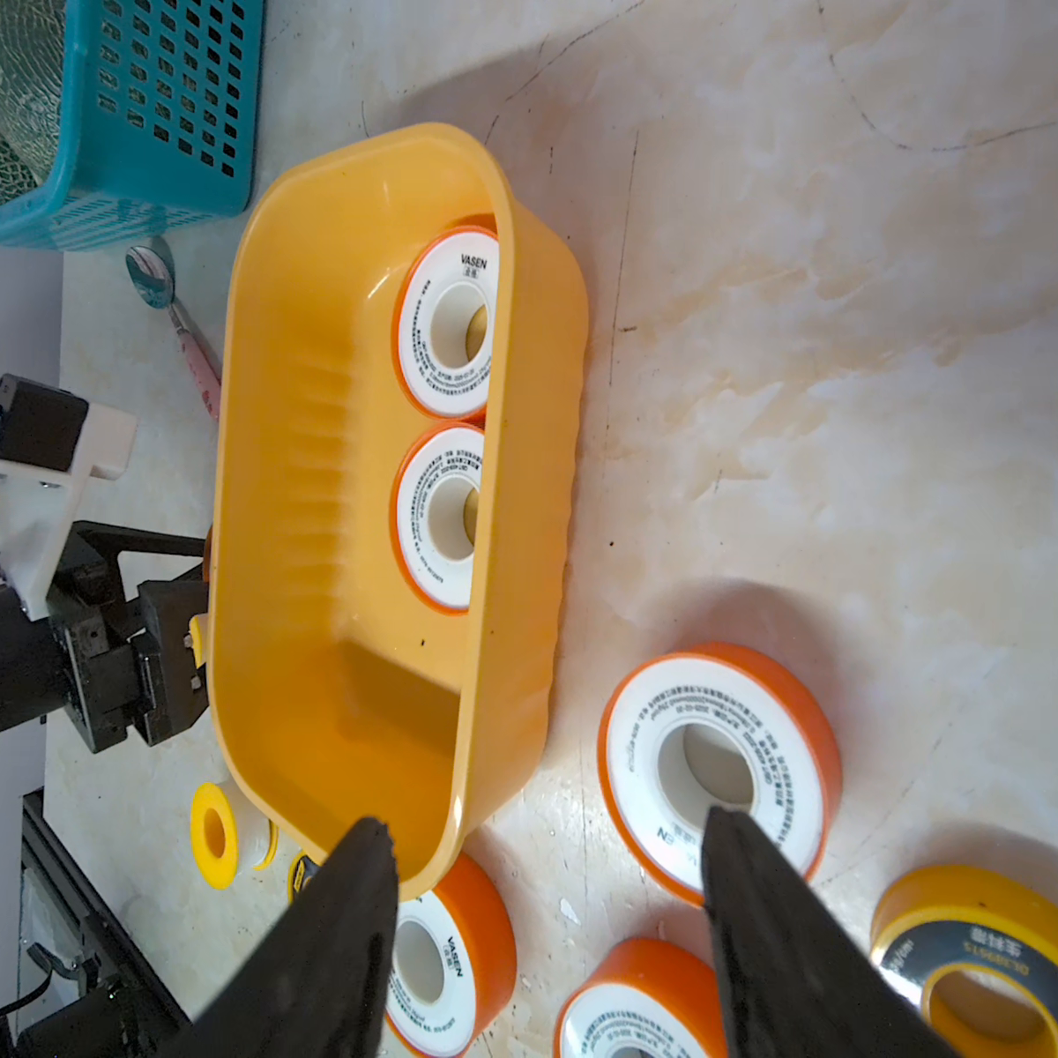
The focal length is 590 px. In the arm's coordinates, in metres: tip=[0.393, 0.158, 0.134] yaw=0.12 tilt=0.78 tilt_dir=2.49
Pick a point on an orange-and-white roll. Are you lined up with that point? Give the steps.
Orange-and-white roll: at (685, 711)
Going straight down, the gripper lands at: (748, 713)
Error right in the picture ≈ -0.020 m
Error up in the picture ≈ -0.003 m
Picture right, in the arm's axes = (cos(yaw), sin(yaw)) = (cos(0.12), sin(0.12)) = (0.993, 0.120)
Picture up, in the arm's axes = (-sin(yaw), cos(yaw)) = (-0.120, 0.993)
Move = error right × picture right + error up × picture up = -0.020 × (0.993, 0.120) + (-0.003) × (-0.120, 0.993) = (-0.019, -0.005) m
New position = tip + move = (0.393, 0.158) + (-0.019, -0.005) = (0.374, 0.153) m
Length of the move = √((-0.019)² + (-0.005)²) = 0.01965 m
Lined up (within 0.02 m)? 0.01965 < 0.02, so yes
